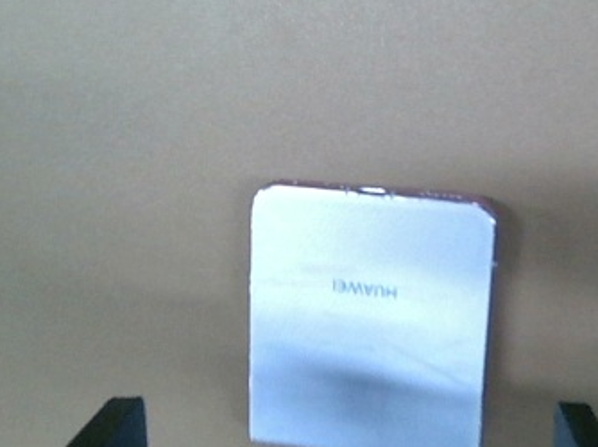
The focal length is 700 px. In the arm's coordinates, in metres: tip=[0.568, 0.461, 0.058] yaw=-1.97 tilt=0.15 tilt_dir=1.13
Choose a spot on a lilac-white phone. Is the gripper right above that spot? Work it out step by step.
Lilac-white phone: pixel (373, 324)
Where the gripper would land: (386, 348)
Error right in the image ≈ -0.004 m
Error up in the image ≈ 0.008 m
Image right, in the arm's axes = (cos(yaw), sin(yaw)) = (cos(-1.97), sin(-1.97)) = (-0.389, -0.921)
Image up, in the arm's axes = (-sin(yaw), cos(yaw)) = (0.921, -0.389)
Move = error right × image right + error up × image up = -0.004 × (-0.389, -0.921) + 0.008 × (0.921, -0.389) = (0.009, 0.001) m
New position = tip + move = (0.568, 0.461) + (0.009, 0.001) = (0.577, 0.462) m
Distance to move = √(0.009² + 0.001²) = 0.009 m
Lined up (within 0.02 m)? 0.009 < 0.02, so yes
